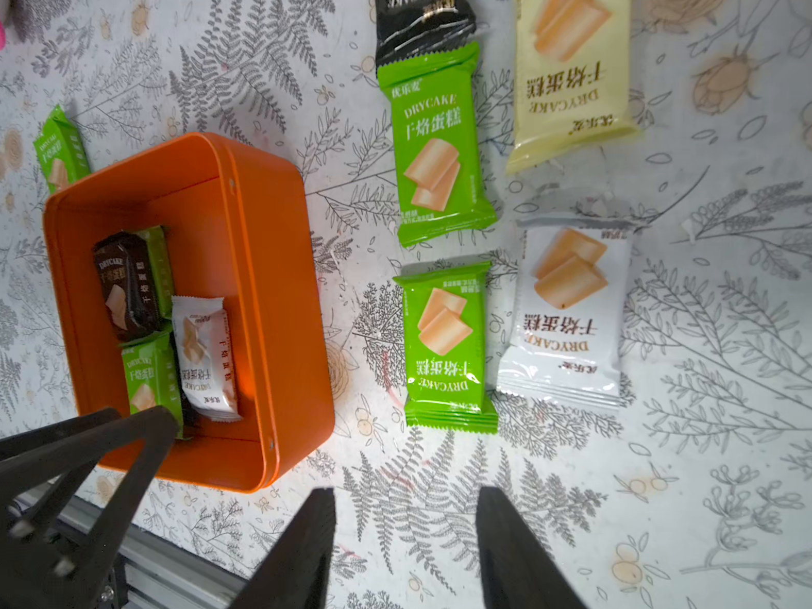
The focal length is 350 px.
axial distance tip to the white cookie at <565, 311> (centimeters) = 7.6
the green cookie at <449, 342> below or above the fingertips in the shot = above
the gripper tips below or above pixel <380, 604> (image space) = above
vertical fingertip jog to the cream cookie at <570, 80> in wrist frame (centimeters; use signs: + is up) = 10.3
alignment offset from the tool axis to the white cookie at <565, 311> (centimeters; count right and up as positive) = [7.1, 1.8]
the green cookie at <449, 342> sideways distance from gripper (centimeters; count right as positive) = 2.1
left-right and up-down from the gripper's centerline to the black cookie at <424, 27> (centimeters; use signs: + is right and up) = [0.7, 12.6]
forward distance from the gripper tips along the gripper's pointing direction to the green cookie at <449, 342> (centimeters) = 9.0
